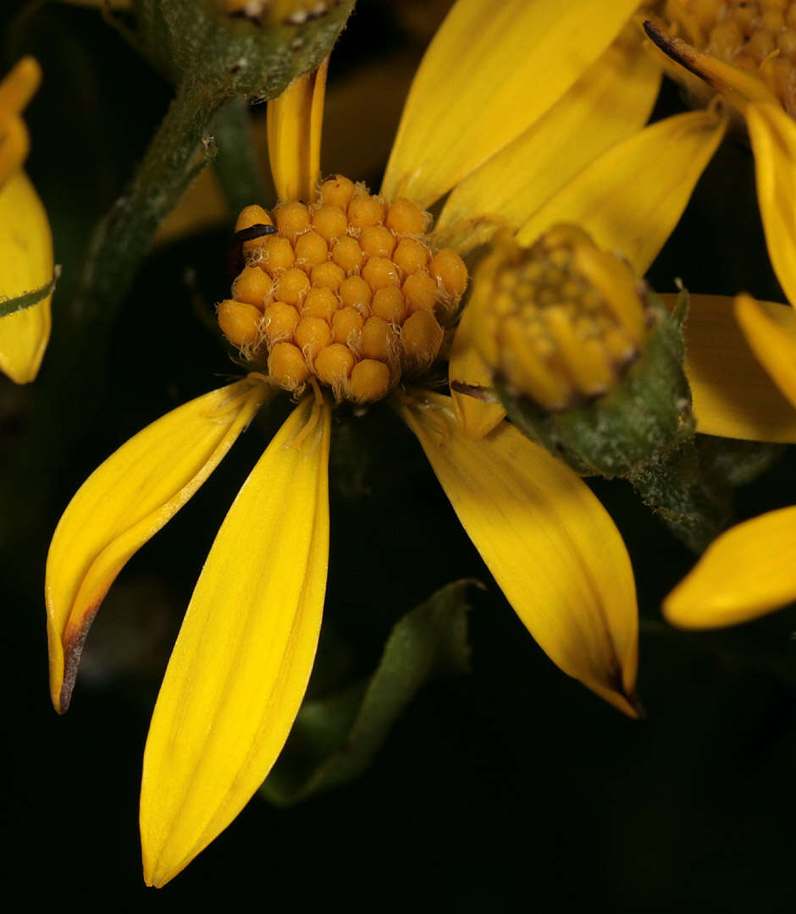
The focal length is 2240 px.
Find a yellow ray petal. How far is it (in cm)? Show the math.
Location: (240, 651)
Opposite edges: (159, 884), (320, 406)
Apparent size = √((320 - 159)² + (884 - 406)²) = 504 px
Actual size ≈ 1.4 cm
Distance = focal length × actual size / apparent size = 2240 × 1.4 / 504 = 6.2 cm
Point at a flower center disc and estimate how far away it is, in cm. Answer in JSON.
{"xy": [342, 293], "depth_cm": 6.7}
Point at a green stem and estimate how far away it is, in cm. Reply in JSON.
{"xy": [143, 206], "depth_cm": 6.7}
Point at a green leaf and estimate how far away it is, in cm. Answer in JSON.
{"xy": [373, 700], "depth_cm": 6.4}
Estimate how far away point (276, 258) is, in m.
0.067
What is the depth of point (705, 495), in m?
0.064
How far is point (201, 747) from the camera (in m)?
0.060
